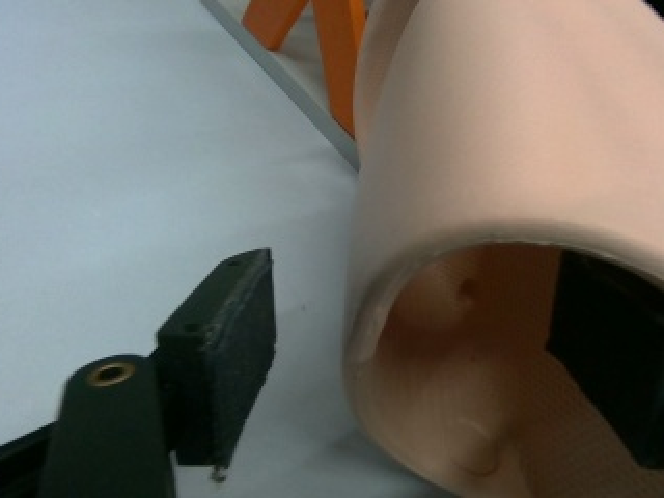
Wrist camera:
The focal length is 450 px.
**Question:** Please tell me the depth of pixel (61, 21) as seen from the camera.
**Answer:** 27.1 cm.

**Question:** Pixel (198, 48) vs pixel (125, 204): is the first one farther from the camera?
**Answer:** Yes.

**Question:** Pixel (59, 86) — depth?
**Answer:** 22.7 cm.

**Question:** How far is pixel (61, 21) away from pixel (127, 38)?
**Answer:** 3.7 cm.

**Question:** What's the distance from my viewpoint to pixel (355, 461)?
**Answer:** 12.6 cm.

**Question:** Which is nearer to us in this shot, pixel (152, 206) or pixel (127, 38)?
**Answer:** Pixel (152, 206).

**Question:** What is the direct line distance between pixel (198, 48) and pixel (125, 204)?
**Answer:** 14.1 cm.

